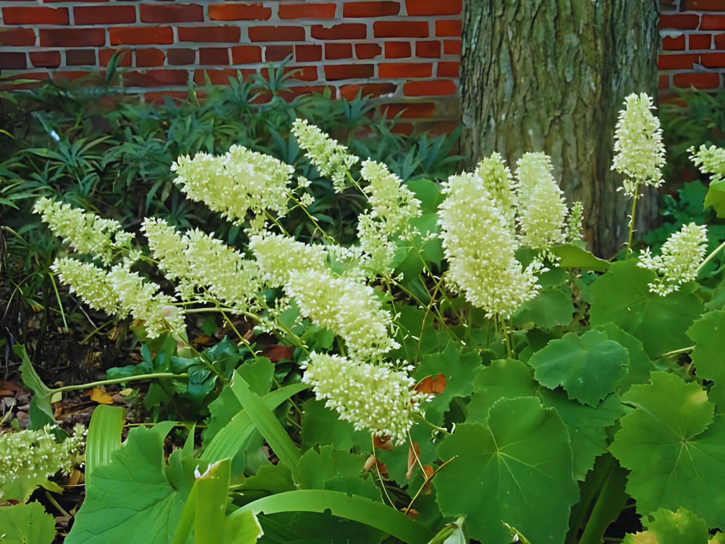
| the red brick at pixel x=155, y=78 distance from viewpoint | 9.7 ft |
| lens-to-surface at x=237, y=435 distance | 4.1 ft |
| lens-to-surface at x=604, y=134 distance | 7.5 ft |
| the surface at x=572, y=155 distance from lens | 7.5 ft |
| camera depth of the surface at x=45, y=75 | 9.6 ft |
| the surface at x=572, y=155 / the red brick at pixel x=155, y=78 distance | 4.3 ft |
